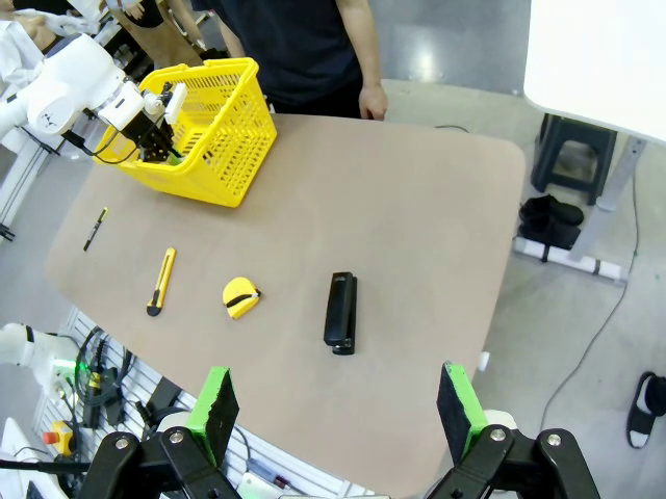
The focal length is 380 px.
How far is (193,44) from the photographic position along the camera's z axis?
7.818ft

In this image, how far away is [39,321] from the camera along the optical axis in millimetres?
2234

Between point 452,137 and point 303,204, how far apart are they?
29.3cm

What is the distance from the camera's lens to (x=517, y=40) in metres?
1.846

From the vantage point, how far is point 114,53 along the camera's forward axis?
2302 mm

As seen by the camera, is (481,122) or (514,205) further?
(481,122)

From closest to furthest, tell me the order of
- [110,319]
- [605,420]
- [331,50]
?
[110,319]
[331,50]
[605,420]

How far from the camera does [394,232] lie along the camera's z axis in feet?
1.943

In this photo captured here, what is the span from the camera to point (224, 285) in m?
0.661

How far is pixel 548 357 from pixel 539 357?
0.124ft

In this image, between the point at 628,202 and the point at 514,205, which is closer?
the point at 514,205

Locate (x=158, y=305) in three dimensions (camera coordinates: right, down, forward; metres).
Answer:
(-0.342, 0.090, 0.685)

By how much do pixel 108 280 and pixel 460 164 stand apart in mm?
793

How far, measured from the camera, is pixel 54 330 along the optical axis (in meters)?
2.131

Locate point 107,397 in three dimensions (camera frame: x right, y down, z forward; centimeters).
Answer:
(-57.1, 35.1, 79.4)

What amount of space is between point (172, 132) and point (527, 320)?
1333 millimetres

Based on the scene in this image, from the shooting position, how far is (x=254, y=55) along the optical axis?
2.900 feet

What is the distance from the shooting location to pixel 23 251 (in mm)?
2698

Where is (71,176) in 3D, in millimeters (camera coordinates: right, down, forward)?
(-2378, -754, 2800)

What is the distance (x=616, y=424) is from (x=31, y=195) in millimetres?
4889

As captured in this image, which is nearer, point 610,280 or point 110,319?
point 110,319

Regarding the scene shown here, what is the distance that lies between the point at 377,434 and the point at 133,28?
2.242 meters

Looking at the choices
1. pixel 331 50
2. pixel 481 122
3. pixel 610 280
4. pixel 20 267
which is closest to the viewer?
pixel 331 50
